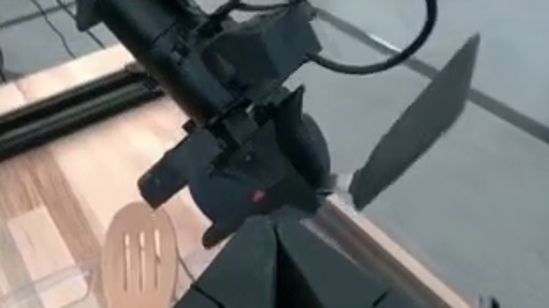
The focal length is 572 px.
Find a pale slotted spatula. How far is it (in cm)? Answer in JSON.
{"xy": [138, 261], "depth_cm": 41.7}
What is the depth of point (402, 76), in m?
2.31
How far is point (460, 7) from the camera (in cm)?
271.5
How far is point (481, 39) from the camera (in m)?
2.49
